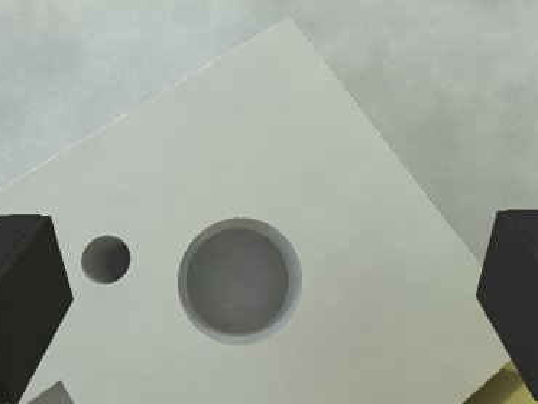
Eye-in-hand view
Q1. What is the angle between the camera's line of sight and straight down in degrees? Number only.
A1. 11

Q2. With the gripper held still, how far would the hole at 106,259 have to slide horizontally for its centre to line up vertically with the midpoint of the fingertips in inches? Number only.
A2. 1.8

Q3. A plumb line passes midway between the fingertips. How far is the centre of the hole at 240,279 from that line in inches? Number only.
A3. 0.3

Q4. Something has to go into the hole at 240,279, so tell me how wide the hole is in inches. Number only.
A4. 1.5

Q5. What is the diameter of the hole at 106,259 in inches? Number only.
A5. 0.6

